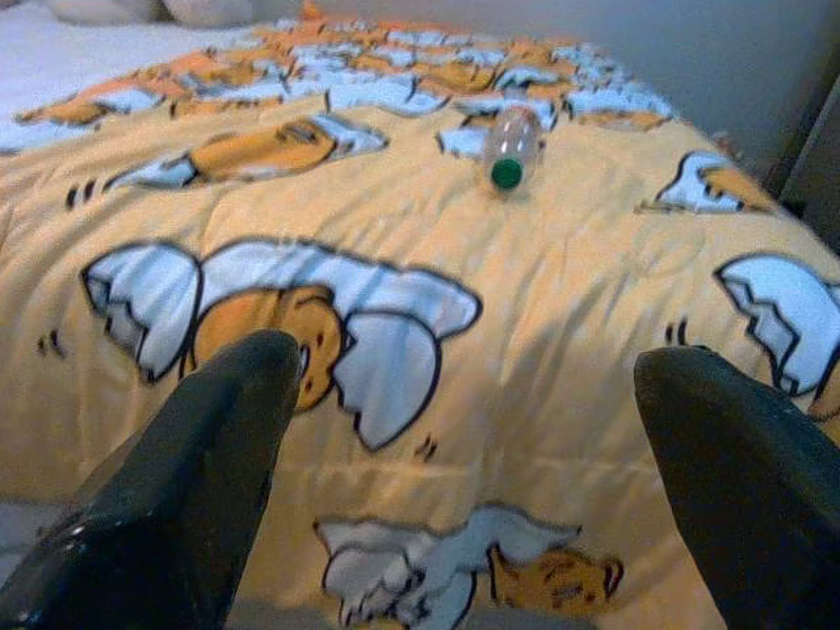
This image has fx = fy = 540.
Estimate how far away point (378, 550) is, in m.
0.45
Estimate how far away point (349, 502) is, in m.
0.45
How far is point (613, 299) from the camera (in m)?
0.41
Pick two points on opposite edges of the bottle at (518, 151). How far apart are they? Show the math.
Physical size ≈ 5.8 cm
Edges: (484, 144), (538, 156)
Apparent size = √((538 − 484)² + (156 − 144)²) = 55 px
